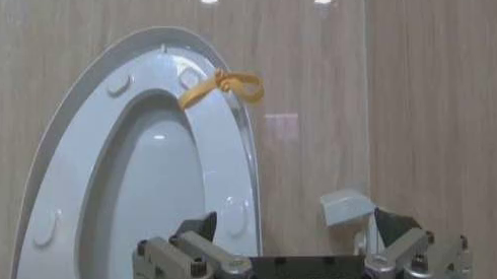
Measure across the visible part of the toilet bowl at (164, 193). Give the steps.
True size ≈ 40.6 cm
Opposite edges: (25, 193), (258, 193)
Size in pixels = 258 − 25 = 233 px
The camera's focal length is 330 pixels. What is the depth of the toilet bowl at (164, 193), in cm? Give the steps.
Distance = focal length × true size ÷ size in pixels = 330 × 40.6 ÷ 233 = 57.5 cm
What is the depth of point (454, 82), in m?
0.51
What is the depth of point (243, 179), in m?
0.54
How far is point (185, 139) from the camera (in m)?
0.62
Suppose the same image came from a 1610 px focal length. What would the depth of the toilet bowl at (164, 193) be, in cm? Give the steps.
Distance = focal length × true size ÷ size in pixels = 1610 × 40.6 ÷ 233 = 280.5 cm
